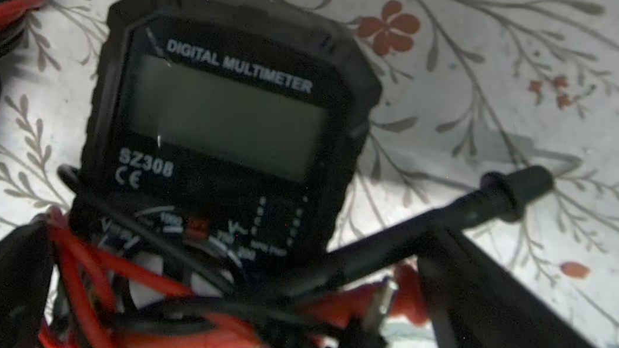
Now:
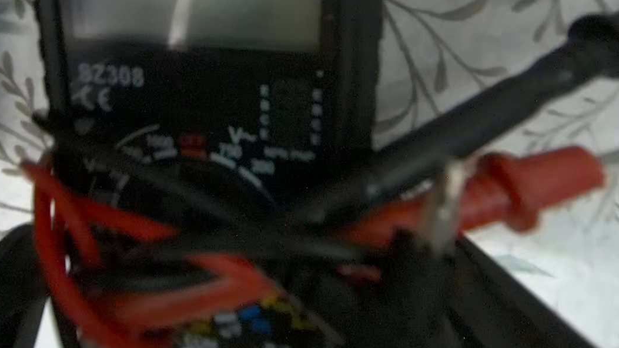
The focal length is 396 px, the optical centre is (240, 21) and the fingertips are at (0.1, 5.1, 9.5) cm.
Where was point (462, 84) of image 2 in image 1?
[392, 181]
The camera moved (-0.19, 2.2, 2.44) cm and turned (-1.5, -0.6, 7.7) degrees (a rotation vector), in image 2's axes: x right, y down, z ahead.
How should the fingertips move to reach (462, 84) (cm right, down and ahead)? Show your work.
In image 1: (392, 181)
Lens distortion: small, but non-square pixels can throw off triangulation
Estimated depth ≈ 10.2 cm
Right of the camera = (x − centre x) × depth ÷ focal length = (462 − 240) × 10.2 ÷ 396 = 5.7 cm
Down from the camera = (y − centre y) × depth ÷ focal length = (84 − 21) × 10.2 ÷ 396 = 1.6 cm
Offset = (right, down, depth) − fingertips = (5.7, 1.6, 10.2) − (0.1, 5.1, 9.5) = (5.6, -3.5, 0.7) cm
Is that point where the fingertips would close? no
